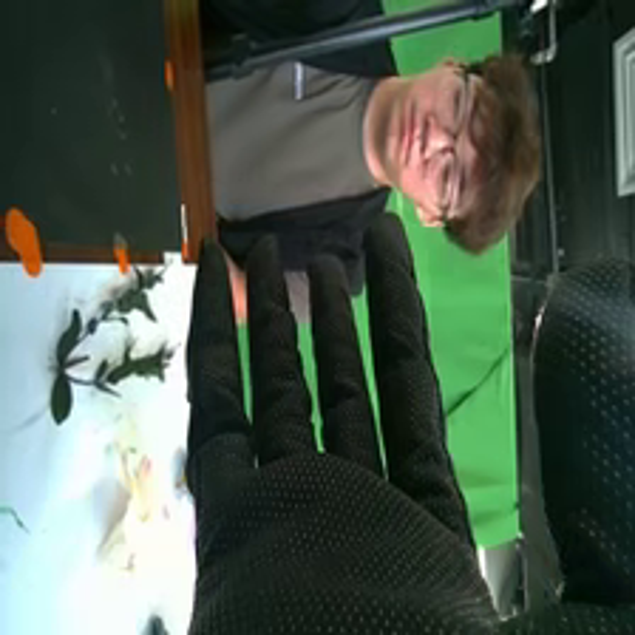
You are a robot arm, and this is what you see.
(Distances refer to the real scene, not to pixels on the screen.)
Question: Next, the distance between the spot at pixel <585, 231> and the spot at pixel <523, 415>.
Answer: 0.72 m

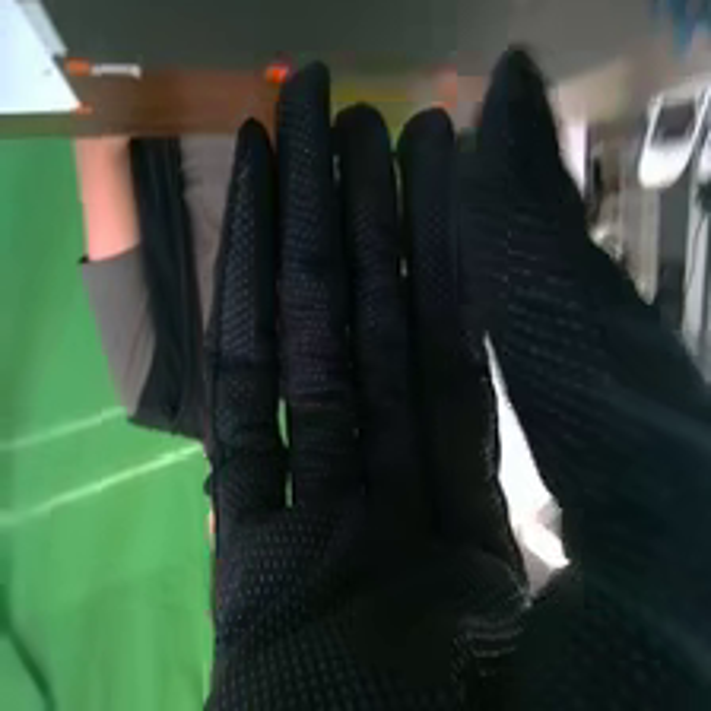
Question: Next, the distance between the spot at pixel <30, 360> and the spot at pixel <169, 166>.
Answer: 0.60 m

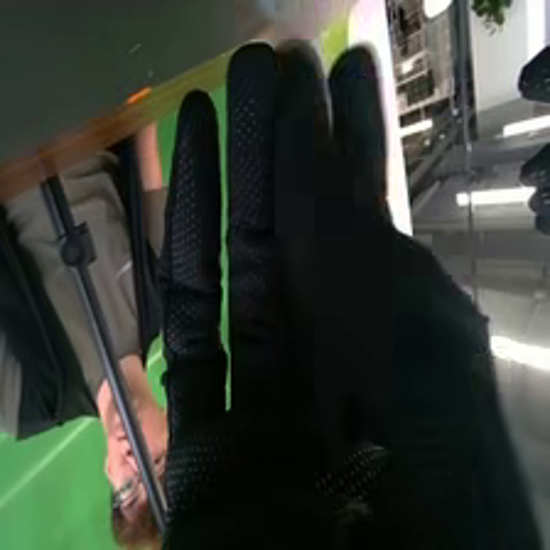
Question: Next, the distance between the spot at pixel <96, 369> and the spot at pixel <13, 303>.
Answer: 0.19 m

